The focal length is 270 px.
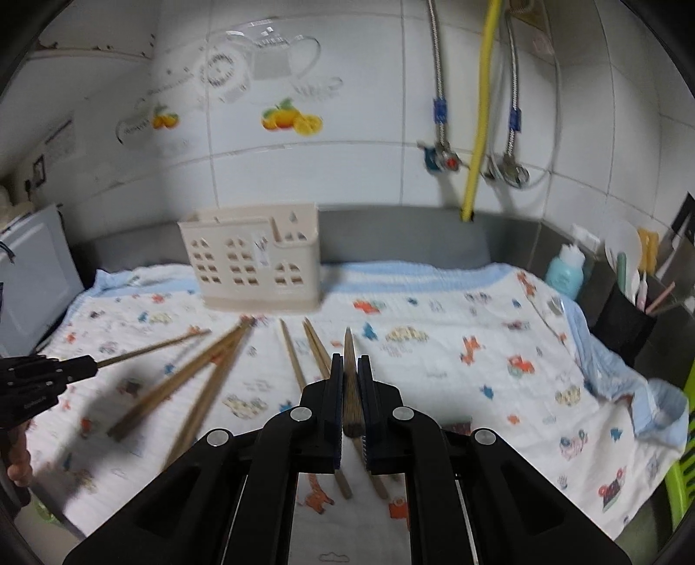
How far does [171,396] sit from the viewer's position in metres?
0.246

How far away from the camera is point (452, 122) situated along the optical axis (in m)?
0.357

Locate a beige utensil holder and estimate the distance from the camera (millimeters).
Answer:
[256, 261], 330 millimeters

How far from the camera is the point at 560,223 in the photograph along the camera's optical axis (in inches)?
15.43

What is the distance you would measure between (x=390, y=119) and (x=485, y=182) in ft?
0.680

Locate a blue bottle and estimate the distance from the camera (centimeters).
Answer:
(565, 270), 32.0 centimeters

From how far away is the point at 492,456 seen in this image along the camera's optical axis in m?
0.053

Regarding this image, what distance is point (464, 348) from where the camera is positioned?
1.016 ft

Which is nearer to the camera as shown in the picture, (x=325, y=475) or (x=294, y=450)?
(x=294, y=450)

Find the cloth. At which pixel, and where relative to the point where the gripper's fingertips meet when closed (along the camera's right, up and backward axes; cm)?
(435, 348), offset (10.8, -2.8, -18.4)

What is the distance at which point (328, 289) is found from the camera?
42.6 centimetres

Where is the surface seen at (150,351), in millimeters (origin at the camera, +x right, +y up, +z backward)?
(-280, -79, -302)

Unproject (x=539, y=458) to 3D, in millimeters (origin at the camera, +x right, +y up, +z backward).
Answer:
(189, -160, -174)

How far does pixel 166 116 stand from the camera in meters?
0.322

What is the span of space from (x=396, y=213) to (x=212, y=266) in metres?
0.302

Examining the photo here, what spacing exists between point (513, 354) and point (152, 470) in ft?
1.433

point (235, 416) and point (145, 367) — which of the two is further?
point (145, 367)

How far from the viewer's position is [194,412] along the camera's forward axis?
23.2 cm

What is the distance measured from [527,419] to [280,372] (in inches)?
11.02

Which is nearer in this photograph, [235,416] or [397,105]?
[235,416]

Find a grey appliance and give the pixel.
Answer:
(31, 278)
